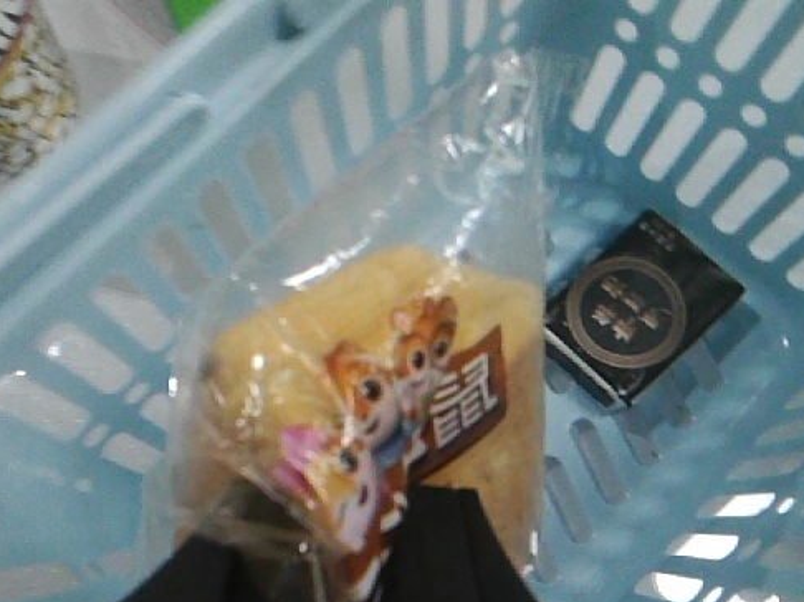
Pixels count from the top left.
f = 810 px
(1) Could a parallel gripper set to 80 mm close around the dark tissue pack? Answer in JSON.
Solution: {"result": true}
(2) Depth-wise, the basket or the dark tissue pack: which comes first? Answer in JSON.
Solution: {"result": "basket"}
(3) What is the maximum extent of the dark tissue pack? (Unit: mm) Answer in JSON.
Solution: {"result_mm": 77}
